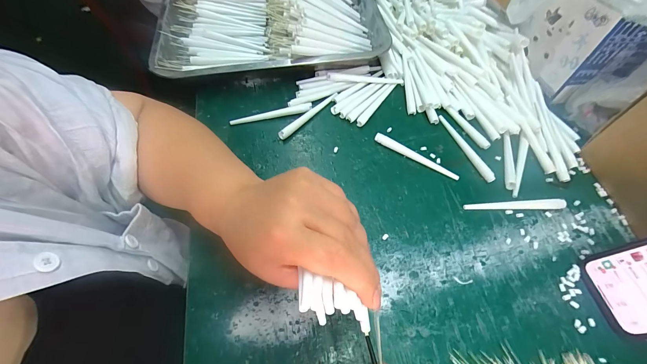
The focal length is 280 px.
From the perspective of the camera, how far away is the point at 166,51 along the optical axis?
1.385 ft

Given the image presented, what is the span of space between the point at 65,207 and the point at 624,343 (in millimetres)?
487

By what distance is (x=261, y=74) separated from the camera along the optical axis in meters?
0.432

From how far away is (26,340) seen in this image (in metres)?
0.176

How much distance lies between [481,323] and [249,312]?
0.719ft

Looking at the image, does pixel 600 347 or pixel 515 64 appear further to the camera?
pixel 515 64

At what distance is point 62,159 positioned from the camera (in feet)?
0.703

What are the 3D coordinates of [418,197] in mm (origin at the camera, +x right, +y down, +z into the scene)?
(112, 19, 335)

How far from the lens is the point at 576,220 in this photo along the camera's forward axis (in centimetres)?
32.1

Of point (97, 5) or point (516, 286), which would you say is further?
point (97, 5)

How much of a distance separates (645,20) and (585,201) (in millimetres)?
196

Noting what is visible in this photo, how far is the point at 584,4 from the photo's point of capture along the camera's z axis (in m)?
0.329

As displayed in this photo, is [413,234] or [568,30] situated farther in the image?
[568,30]

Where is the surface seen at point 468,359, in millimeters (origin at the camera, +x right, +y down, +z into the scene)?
(128, 157, 251)

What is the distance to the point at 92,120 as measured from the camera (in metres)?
0.234

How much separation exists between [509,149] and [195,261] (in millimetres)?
397

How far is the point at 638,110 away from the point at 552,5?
0.169m

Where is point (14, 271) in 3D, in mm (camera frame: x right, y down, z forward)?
(-177, 51, 163)

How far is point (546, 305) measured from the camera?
0.908 ft

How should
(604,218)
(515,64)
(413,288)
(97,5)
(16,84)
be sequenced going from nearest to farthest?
(16,84), (413,288), (604,218), (515,64), (97,5)

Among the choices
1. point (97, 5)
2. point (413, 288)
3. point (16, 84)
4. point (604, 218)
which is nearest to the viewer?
point (16, 84)

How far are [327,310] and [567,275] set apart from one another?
11.02 inches

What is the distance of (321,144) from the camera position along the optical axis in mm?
372
